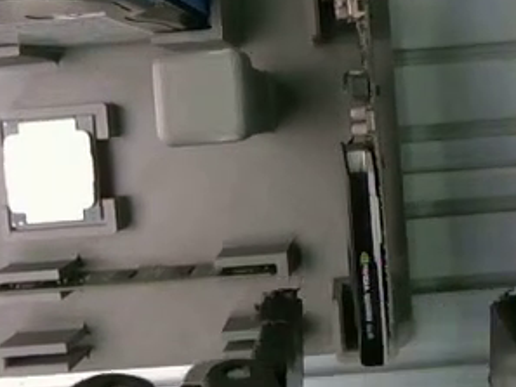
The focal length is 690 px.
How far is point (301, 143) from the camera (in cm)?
35.1
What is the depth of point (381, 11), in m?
0.347
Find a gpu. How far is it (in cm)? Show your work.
Position in the image: (365, 221)
Opposite edges: (360, 142), (375, 365)
Size in the image = √((375 − 360)² + (365 − 142)²) = 224 px
True size ≈ 9.2 cm
Distance from the camera = focal length × true size / size in the image = 690 × 9.2 / 224 = 28.3 cm
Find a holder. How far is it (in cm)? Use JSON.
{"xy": [204, 207], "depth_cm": 35.1}
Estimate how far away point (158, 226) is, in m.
0.351
